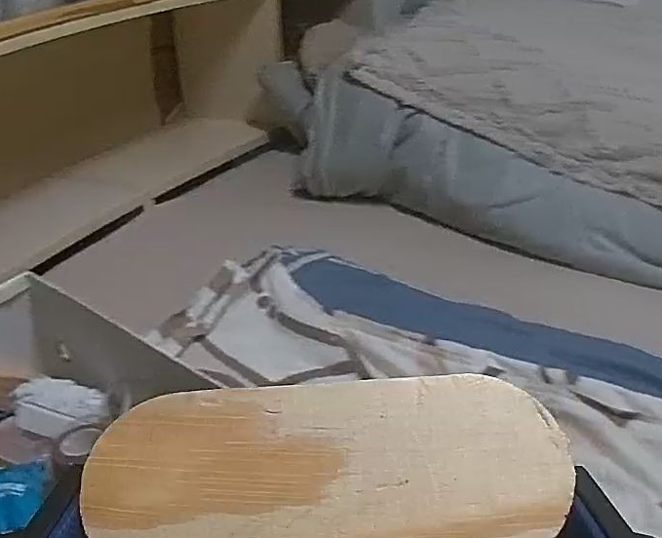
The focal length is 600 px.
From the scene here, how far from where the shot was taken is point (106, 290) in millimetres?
659

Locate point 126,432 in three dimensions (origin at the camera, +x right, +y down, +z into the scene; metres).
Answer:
(-0.036, 0.028, 0.098)

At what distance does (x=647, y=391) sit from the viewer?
471 millimetres

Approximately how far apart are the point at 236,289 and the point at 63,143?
1.884ft

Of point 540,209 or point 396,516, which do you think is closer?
point 396,516

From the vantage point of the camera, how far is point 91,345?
433mm

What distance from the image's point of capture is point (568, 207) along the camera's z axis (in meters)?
0.723

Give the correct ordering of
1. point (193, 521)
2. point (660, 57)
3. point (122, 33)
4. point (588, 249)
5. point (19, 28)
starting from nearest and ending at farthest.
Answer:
point (193, 521) → point (19, 28) → point (588, 249) → point (660, 57) → point (122, 33)

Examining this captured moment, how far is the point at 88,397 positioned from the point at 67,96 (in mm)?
702

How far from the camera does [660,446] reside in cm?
40.8

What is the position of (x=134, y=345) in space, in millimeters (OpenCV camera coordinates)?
(-136, 52, 398)

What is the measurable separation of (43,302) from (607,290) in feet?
1.998

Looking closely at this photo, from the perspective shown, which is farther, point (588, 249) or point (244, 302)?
point (588, 249)

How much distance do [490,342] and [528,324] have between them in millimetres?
56

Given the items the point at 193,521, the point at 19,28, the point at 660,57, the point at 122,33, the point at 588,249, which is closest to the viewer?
the point at 193,521

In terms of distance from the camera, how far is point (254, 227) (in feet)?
2.606

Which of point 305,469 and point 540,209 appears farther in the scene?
point 540,209

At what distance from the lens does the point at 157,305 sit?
63.6 cm

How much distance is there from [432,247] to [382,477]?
68.4 centimetres

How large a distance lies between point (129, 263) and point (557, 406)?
0.513 m

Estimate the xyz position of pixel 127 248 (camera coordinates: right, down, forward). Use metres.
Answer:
(-0.261, -0.029, 0.745)

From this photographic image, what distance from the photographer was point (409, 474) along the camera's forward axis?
93mm

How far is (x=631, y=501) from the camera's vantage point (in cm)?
38.3
